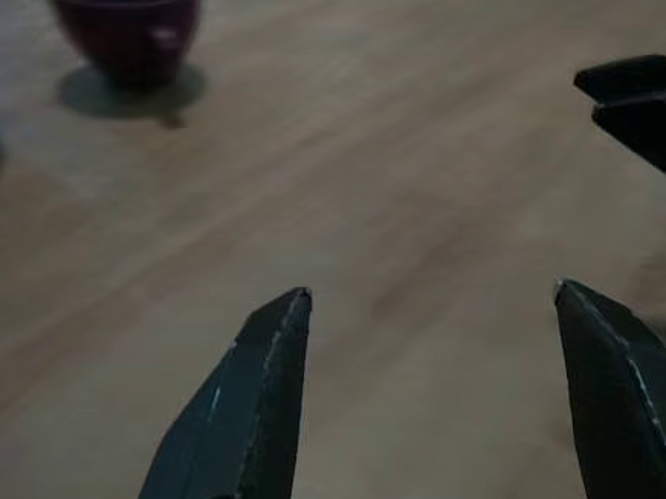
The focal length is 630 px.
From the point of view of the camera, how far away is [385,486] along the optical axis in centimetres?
18.3

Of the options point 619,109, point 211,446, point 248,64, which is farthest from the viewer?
point 248,64

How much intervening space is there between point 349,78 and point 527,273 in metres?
0.205

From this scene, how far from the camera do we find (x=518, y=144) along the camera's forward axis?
0.344m

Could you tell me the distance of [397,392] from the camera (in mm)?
209

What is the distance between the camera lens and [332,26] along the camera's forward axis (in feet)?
1.571

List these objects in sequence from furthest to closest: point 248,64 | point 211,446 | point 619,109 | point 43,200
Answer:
point 248,64, point 43,200, point 619,109, point 211,446

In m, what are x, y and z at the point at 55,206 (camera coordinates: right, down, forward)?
(-0.122, -0.019, 0.285)

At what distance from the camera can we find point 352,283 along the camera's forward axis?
25.0 cm

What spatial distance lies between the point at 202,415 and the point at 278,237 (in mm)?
197

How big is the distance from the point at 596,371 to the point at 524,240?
0.197 metres

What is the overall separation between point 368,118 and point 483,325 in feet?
0.560

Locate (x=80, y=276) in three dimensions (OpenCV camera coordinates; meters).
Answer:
(-0.098, 0.010, 0.250)

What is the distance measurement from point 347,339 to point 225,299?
5.0 cm

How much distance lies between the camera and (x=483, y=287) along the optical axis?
0.820 feet

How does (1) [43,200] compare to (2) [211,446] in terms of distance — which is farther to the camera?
(1) [43,200]

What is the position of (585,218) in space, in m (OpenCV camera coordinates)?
(0.120, -0.014, 0.289)

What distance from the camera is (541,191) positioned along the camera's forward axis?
0.306 m

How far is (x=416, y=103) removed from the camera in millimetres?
381

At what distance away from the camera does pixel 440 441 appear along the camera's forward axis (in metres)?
0.195

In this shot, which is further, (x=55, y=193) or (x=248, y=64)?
(x=248, y=64)

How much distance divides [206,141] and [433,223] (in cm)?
13.2

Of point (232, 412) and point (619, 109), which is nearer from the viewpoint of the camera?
point (232, 412)
